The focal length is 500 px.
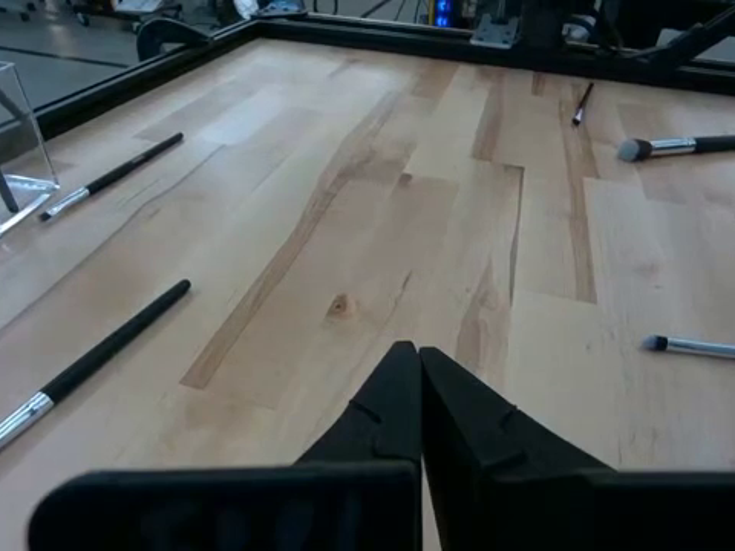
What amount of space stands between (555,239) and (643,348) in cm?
9.3

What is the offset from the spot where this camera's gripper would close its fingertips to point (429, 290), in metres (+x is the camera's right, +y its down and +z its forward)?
(0.020, -0.012, 0.152)

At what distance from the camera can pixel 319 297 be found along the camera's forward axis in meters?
0.25

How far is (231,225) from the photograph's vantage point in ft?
0.99

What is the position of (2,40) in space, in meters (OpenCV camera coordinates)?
(-2.475, -1.592, 3.394)

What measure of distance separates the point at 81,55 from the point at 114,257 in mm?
3698

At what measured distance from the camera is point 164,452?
18.2cm

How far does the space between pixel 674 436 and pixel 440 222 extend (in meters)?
0.17

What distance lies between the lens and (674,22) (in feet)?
2.65

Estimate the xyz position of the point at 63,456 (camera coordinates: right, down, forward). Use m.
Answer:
(-0.110, 0.066, 0.179)

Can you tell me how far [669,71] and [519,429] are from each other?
0.64m

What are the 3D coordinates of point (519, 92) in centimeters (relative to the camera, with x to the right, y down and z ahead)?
(16.2, -19.5, 52.5)

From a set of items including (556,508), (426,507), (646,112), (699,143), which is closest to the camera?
(556,508)

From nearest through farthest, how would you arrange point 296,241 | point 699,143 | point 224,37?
1. point 296,241
2. point 699,143
3. point 224,37

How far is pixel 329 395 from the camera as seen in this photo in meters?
0.20

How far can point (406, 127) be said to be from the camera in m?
0.44

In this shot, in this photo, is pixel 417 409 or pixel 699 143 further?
pixel 699 143

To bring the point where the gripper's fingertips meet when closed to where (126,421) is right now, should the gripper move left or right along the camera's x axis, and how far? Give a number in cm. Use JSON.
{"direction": "left", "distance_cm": 10.5}

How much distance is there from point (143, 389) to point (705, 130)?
51.9 cm

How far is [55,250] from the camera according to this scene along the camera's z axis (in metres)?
0.28

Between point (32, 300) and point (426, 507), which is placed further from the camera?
point (32, 300)

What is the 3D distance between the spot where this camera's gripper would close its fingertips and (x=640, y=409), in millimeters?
144

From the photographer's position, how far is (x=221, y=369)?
21.4 centimetres

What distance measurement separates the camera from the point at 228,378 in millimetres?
210

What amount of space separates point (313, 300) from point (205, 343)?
0.06 m

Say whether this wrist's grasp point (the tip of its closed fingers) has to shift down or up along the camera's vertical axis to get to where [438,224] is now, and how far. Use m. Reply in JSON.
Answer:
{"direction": "up", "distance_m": 0.052}

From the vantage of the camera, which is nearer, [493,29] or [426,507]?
[426,507]
